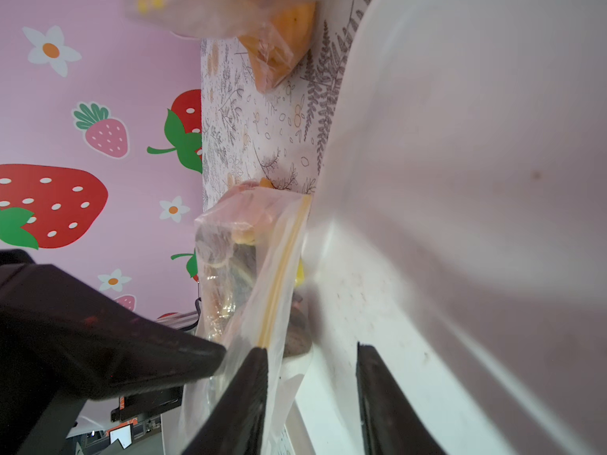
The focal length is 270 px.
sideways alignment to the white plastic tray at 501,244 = Right by 5.3 cm.
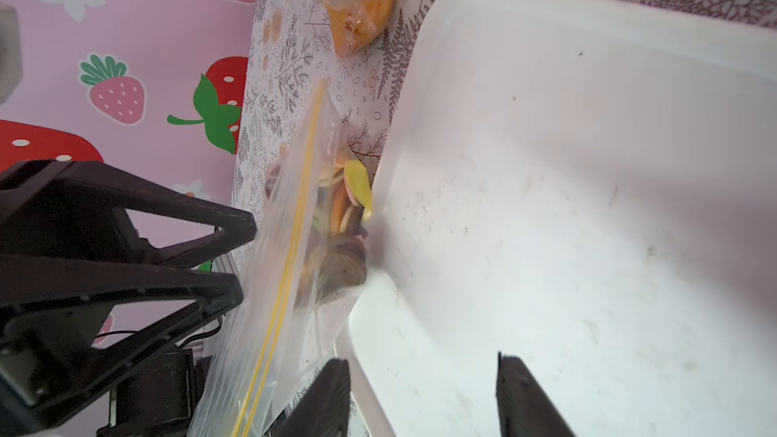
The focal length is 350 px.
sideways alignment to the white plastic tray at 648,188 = Right by 8.2 cm.
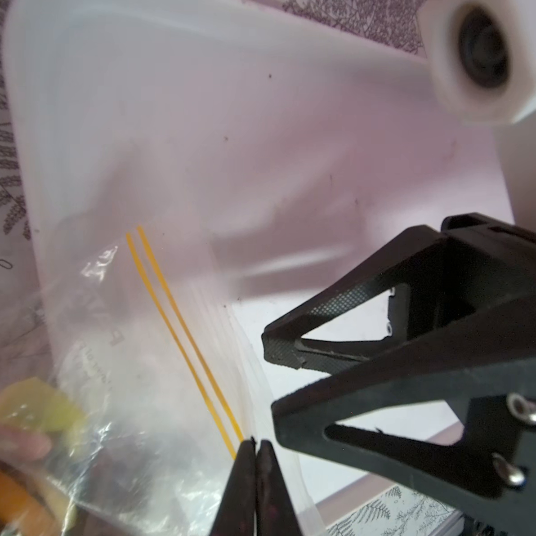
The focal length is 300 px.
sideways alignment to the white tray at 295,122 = Right by 1.7 cm.
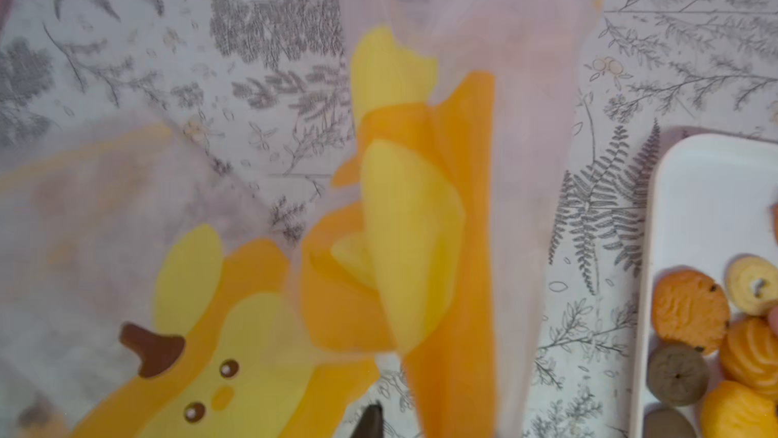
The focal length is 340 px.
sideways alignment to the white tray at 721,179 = Right by 17.0 cm.
